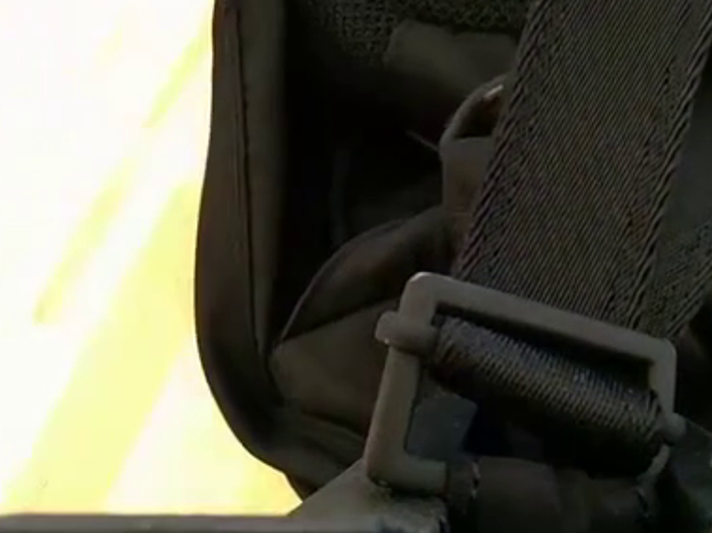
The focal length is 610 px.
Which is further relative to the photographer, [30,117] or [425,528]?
[30,117]

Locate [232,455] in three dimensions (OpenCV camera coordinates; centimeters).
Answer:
(-4.4, 6.9, 22.9)

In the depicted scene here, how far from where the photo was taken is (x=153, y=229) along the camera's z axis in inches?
11.18

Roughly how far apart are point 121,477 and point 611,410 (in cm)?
22.1

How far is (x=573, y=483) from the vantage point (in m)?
0.07

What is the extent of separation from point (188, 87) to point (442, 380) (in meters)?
0.27

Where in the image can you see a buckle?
(543, 316)

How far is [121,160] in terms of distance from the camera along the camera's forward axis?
306mm

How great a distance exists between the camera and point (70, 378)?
26.9 cm

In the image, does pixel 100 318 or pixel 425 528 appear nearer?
pixel 425 528

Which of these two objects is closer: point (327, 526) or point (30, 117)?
point (327, 526)

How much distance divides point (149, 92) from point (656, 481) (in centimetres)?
30.6

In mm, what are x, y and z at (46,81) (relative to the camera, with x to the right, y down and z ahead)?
(-156, -94, 344)

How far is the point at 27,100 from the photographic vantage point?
0.34 m

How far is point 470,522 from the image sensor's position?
66 millimetres

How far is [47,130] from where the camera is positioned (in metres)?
0.33

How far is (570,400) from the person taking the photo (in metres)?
0.07

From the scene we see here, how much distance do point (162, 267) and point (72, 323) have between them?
4.5 centimetres
